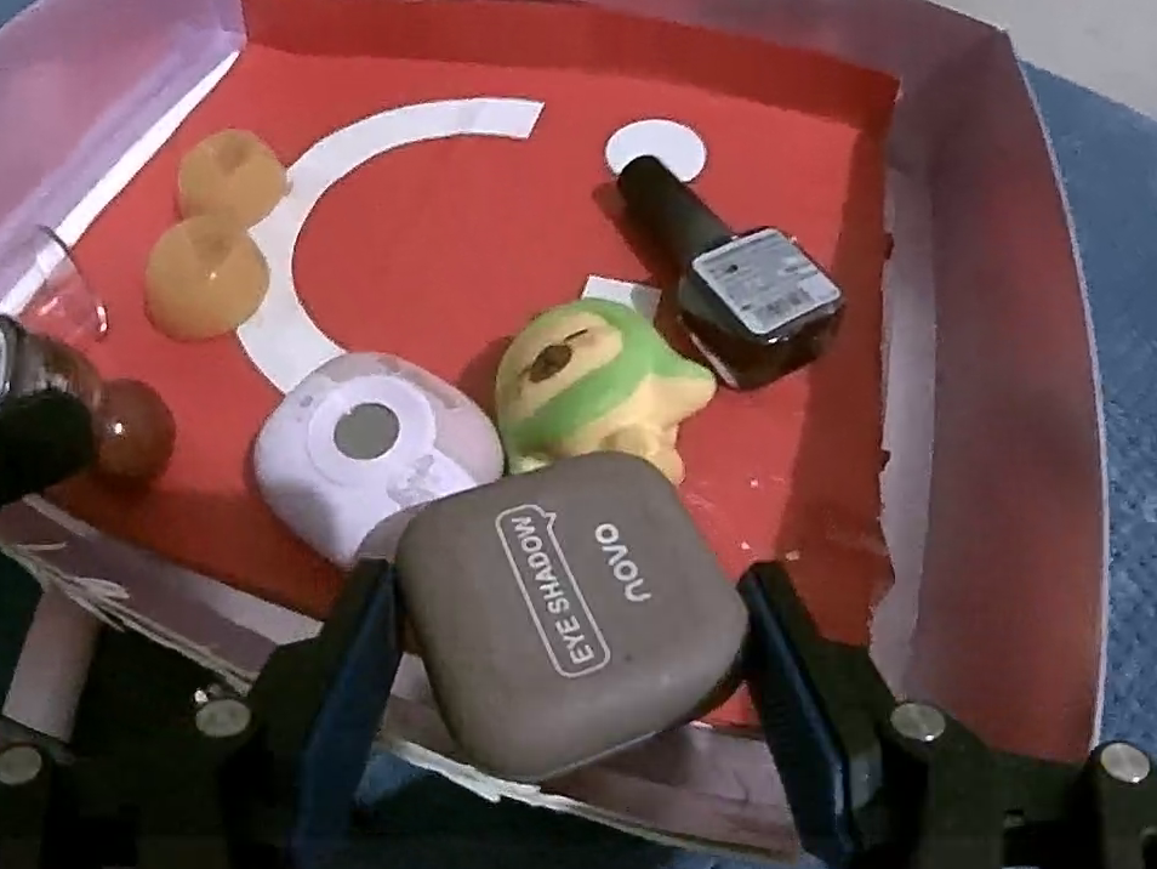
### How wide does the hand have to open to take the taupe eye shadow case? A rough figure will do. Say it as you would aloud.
forty-seven millimetres

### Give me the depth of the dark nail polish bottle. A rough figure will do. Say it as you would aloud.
one hundred seventy-nine millimetres

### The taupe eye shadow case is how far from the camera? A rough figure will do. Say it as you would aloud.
one hundred four millimetres

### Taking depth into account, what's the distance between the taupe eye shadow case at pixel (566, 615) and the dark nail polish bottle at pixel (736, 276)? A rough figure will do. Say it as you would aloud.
one hundred five millimetres

